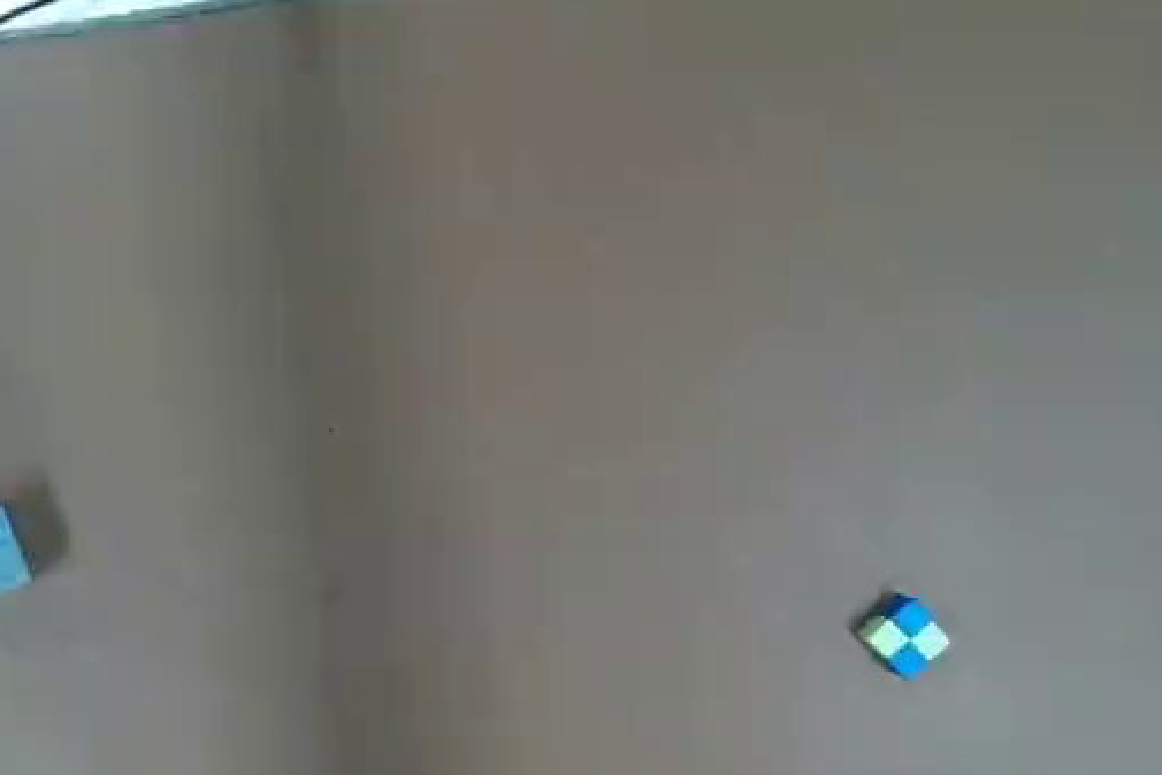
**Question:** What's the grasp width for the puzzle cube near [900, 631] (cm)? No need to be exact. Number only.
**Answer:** 5

